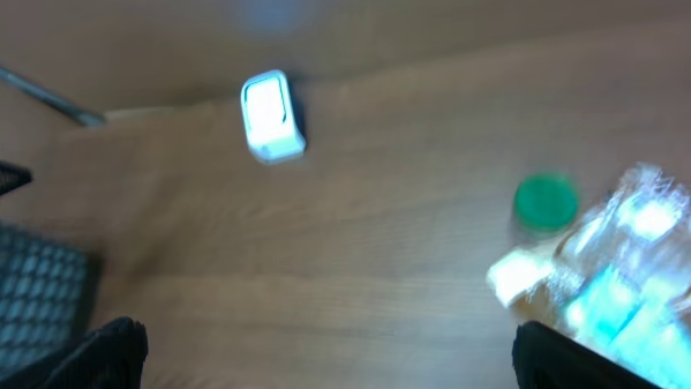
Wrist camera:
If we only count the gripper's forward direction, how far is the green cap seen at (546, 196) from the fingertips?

The green cap seen at (546, 196) is 0.311 m ahead.

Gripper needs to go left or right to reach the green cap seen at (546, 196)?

The answer is right.

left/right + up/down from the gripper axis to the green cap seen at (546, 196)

To center the green cap seen at (546, 196) on the tool axis, the gripper moves 0.232 m right and 0.097 m down.

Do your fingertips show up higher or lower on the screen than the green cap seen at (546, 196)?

In the shot, the fingertips appear lower than the green cap seen at (546, 196).

